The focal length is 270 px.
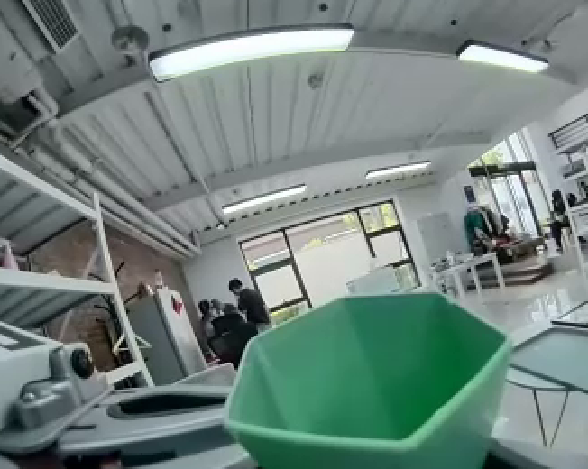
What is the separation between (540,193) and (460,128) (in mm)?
2697

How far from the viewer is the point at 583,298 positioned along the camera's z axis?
1.795m

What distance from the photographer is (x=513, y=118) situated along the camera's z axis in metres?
3.581

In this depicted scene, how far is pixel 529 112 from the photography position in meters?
3.254

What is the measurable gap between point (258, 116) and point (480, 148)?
157.97 inches

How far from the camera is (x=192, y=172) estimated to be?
334.9cm

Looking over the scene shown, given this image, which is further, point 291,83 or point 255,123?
point 255,123

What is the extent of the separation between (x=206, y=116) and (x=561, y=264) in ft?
16.916

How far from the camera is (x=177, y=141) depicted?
9.123 ft

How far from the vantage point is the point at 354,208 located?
17.188ft

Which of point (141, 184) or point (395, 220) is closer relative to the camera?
point (141, 184)

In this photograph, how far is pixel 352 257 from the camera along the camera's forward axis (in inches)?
201.17

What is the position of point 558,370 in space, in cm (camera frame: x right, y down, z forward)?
(55.2, 26.8, 34.8)

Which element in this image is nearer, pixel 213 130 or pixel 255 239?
pixel 213 130

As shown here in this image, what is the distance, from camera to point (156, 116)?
2.388 meters

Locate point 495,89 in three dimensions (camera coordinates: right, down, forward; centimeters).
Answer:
(240.1, -208.7, 288.2)

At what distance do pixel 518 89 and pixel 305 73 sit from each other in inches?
114.53
